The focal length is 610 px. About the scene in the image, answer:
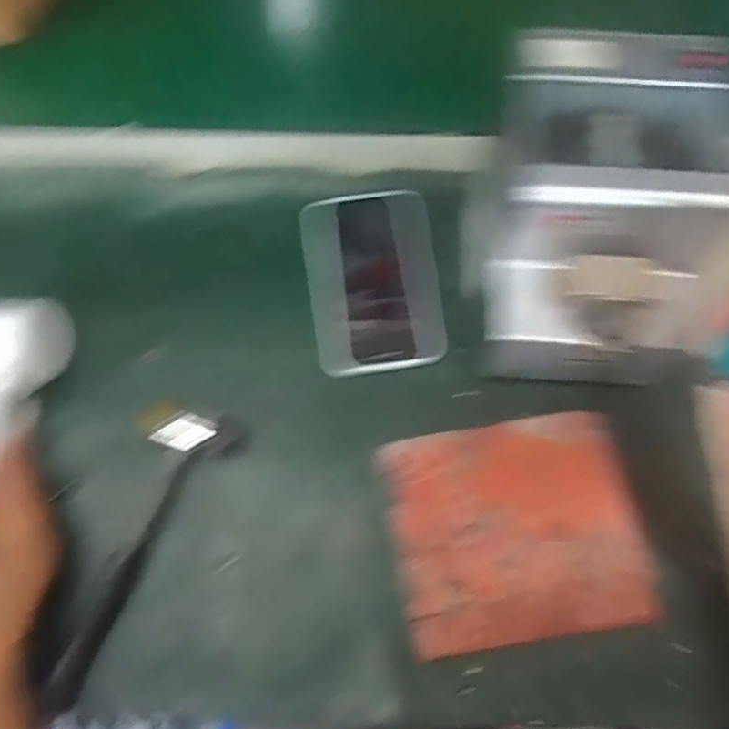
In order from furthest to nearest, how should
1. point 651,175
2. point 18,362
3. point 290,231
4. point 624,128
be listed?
point 290,231 → point 18,362 → point 624,128 → point 651,175

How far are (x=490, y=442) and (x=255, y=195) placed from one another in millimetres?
272

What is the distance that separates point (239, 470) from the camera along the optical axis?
0.431 metres

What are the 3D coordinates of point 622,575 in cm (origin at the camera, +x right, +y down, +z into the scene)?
(15.3, 12.6, 36.0)

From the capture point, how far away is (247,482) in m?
0.429

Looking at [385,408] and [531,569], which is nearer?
[531,569]

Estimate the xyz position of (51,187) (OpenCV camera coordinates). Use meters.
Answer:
(-0.237, -0.134, 0.462)

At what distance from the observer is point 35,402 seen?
42.8 centimetres

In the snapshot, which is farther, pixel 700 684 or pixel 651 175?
pixel 700 684

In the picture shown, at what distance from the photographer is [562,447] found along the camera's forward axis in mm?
383

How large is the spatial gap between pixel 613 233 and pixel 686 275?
0.199 feet

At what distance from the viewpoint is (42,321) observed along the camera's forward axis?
43.1cm

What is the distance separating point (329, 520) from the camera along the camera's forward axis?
16.80 inches

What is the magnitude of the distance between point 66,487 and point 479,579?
11.26 inches

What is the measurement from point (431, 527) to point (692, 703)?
0.767 ft

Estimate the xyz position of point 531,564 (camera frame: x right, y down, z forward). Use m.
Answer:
(0.101, 0.121, 0.366)

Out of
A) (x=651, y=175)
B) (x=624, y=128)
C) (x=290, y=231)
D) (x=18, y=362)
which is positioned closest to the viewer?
(x=651, y=175)

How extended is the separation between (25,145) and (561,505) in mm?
471

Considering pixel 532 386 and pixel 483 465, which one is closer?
pixel 483 465

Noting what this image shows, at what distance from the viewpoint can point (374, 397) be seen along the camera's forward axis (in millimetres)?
449

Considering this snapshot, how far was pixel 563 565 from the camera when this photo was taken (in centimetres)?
36.5

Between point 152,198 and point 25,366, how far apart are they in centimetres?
16.0

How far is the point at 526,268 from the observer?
0.381 metres
